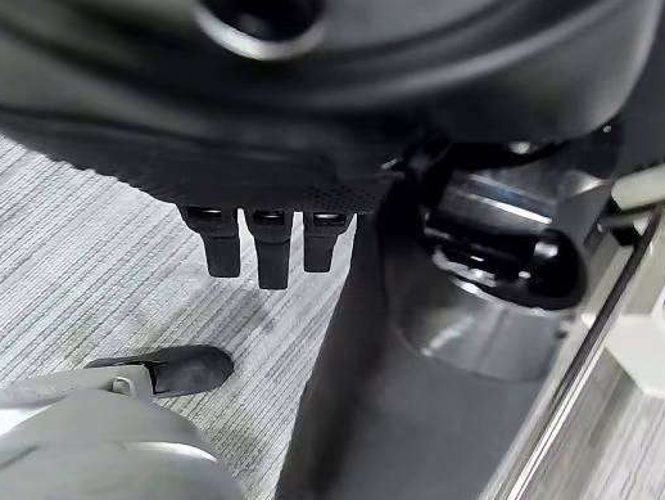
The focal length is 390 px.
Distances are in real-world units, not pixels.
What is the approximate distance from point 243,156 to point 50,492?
0.532ft

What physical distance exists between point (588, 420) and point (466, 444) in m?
0.937

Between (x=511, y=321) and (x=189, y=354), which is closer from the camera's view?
(x=511, y=321)

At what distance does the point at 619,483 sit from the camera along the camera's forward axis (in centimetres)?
81.1

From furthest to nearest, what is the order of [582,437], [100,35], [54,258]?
[582,437] > [54,258] > [100,35]

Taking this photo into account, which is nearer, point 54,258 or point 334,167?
point 334,167

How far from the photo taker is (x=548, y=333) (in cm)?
6.5

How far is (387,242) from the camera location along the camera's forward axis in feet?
0.236

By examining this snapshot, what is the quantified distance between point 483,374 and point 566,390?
61.1cm

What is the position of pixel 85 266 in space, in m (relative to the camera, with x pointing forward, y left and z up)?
(0.540, 0.349, -0.024)

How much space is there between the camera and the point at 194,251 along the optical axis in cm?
58.8

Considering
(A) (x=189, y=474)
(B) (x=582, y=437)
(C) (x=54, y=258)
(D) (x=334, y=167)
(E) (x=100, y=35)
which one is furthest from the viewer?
(B) (x=582, y=437)

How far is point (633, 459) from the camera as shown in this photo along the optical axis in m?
0.831

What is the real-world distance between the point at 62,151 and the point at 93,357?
0.574m

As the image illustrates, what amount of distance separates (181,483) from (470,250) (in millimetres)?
160

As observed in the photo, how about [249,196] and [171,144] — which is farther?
[249,196]

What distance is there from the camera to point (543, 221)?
0.070 meters

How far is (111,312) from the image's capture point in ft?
1.781

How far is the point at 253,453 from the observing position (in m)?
0.582

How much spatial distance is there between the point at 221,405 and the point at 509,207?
597 millimetres

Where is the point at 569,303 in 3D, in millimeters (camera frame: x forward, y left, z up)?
(65, -39, -9)

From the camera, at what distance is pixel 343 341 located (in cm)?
8.1

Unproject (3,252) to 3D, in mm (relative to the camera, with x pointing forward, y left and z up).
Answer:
(512, 443, -4)
